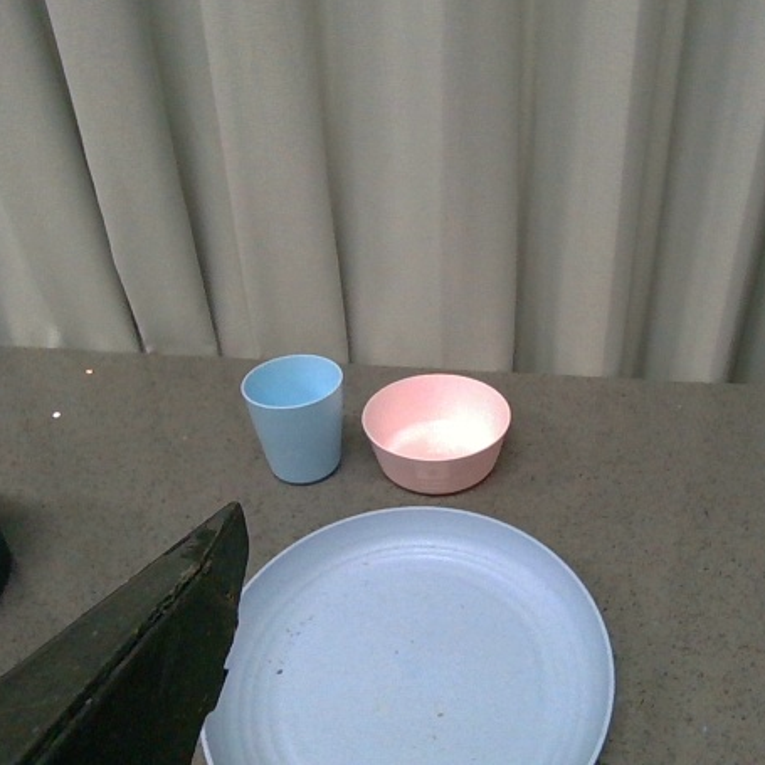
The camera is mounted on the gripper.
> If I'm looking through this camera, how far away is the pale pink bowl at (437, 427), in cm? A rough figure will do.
59 cm
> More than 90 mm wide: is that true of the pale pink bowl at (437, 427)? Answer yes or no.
Yes
